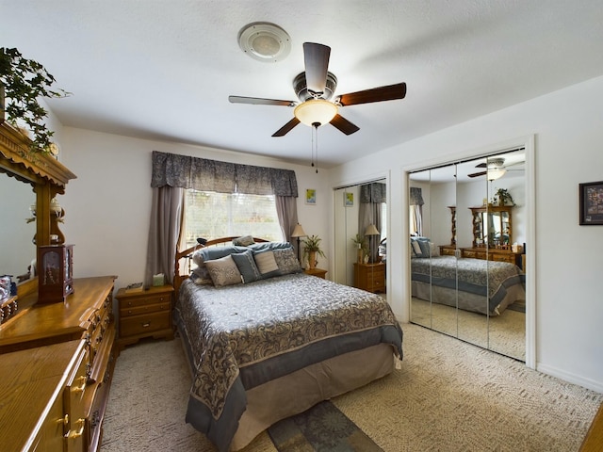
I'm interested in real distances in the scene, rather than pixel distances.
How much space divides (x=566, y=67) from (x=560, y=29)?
54 cm

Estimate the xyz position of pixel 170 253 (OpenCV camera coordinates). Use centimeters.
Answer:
(-171, 36, 319)

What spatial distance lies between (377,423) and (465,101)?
2.78 meters

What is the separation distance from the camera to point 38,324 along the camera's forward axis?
1.24 meters

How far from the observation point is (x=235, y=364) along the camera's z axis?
4.87ft

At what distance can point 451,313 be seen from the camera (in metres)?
3.12

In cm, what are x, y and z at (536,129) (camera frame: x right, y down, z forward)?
(215, -88, 224)

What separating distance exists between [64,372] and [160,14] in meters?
1.74

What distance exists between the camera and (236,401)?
1431mm

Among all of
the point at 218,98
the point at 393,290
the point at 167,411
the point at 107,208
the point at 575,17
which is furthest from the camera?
the point at 393,290

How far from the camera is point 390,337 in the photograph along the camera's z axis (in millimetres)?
2125

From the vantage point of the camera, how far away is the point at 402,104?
232cm

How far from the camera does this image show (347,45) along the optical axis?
158 centimetres

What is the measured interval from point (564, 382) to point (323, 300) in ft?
7.02

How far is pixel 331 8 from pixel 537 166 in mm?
2281

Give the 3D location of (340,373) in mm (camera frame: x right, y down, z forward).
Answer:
(307, 1157, 1921)

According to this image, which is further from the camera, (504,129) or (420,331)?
(420,331)

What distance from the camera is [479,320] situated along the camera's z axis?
112 inches

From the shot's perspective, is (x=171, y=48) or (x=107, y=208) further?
(x=107, y=208)

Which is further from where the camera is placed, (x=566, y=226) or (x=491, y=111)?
(x=491, y=111)

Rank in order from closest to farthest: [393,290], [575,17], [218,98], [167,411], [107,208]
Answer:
[575,17], [167,411], [218,98], [107,208], [393,290]

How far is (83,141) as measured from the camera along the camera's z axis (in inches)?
112

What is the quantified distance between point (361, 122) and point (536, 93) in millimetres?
1513
